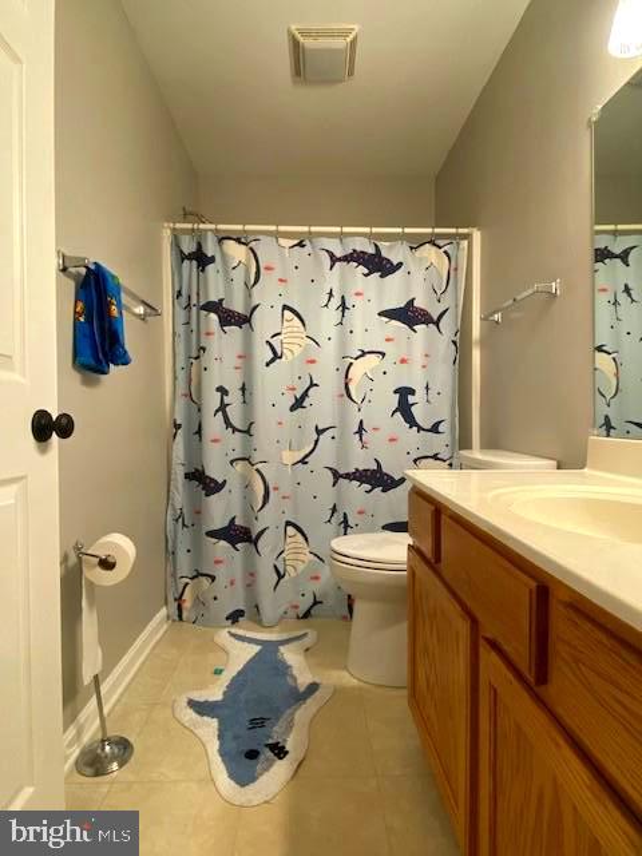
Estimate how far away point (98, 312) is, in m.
1.305
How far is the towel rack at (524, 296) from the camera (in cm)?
154.3
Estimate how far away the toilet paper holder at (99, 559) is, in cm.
121.9
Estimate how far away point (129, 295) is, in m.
1.594
